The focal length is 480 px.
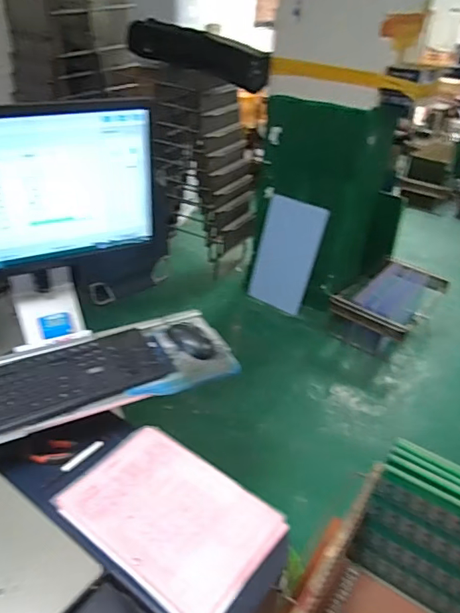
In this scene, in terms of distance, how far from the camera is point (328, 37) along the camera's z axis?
2.28 m

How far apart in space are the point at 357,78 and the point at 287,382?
1.42m

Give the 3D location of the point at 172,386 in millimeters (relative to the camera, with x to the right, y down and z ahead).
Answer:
(-107, 151, 858)

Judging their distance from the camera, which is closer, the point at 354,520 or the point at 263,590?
the point at 263,590

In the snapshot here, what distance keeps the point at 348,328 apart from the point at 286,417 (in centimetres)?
72.0

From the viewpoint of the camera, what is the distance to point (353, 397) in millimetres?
2329

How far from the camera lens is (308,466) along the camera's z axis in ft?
6.28

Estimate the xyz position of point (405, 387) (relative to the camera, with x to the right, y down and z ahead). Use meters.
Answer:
(0.853, 0.411, 2.357)

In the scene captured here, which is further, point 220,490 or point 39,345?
point 39,345

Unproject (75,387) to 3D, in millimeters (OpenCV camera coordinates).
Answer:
(-270, 143, 799)

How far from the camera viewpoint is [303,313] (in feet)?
9.41

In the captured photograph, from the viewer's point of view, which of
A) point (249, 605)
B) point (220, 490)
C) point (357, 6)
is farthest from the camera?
point (357, 6)

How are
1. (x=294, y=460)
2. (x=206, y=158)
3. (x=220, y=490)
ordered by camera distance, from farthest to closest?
(x=206, y=158), (x=294, y=460), (x=220, y=490)

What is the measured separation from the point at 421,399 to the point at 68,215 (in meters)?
2.00

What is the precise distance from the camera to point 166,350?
930 mm

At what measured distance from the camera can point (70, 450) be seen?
0.82m

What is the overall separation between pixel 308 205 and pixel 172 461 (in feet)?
6.91

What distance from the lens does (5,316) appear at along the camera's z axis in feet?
3.43

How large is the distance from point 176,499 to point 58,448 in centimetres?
24.3

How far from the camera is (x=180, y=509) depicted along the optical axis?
73.5 cm

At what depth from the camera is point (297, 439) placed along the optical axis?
2.03 meters

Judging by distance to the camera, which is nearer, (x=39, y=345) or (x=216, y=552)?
(x=216, y=552)

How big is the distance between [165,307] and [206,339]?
1.52m
